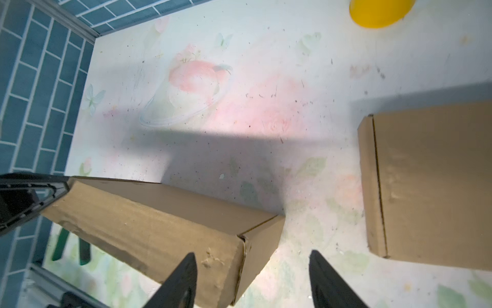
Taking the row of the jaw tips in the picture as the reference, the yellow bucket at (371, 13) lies above it.
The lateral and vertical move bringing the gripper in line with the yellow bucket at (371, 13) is 19.2 cm right and 15.8 cm up.
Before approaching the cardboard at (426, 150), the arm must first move 20.2 cm right and 1.0 cm up.
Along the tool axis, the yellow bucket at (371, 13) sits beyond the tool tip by 27.4 cm.
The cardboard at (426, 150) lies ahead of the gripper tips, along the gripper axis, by 11.7 cm.
